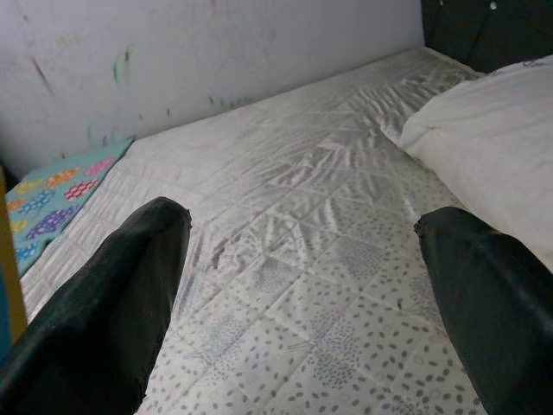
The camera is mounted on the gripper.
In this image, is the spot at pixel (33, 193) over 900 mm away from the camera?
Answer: Yep
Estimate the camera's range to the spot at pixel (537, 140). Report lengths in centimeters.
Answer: 41.4 cm
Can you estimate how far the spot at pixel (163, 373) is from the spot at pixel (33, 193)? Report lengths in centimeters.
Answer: 111.6 cm
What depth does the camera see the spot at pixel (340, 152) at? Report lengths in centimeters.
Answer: 83.5 cm
